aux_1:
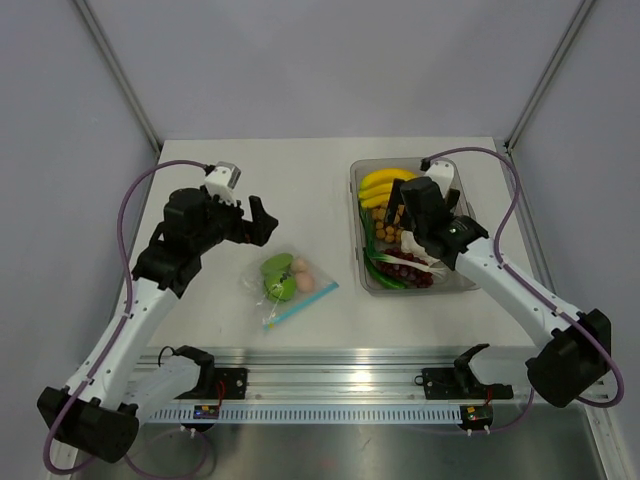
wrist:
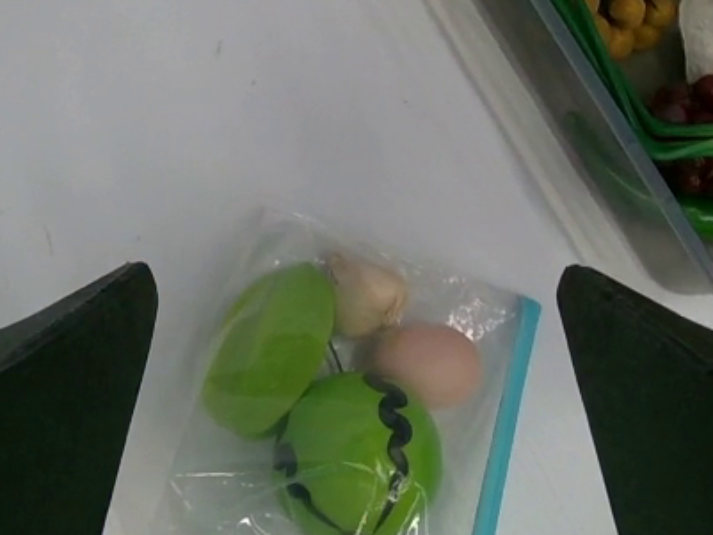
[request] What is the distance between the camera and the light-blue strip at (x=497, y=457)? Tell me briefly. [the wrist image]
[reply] Roughly 0.399 m.
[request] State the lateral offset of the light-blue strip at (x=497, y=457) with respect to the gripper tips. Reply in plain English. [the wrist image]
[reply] 0.074 m to the right to line up with the light-blue strip at (x=497, y=457).
